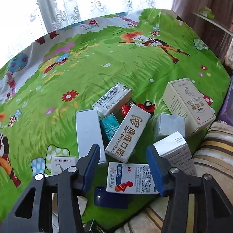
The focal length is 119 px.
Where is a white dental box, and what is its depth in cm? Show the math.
Pixel: (127, 132)
Endpoints: (118, 127), (138, 139)
Size in the image = sqrt((138 - 118)**2 + (139 - 127)**2) = 23 px
Real size ~ 3.0 cm
Depth = focal length * real size / size in the image = 119 * 3.0 / 23 = 15.5 cm
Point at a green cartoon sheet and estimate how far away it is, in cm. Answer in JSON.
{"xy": [86, 75], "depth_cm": 27.9}
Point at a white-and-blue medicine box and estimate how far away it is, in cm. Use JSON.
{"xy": [131, 178], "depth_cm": 13.2}
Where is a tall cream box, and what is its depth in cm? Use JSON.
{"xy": [188, 106], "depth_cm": 16.8}
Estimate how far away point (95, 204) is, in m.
0.13
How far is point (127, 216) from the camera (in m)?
0.14
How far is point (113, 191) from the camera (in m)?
0.12
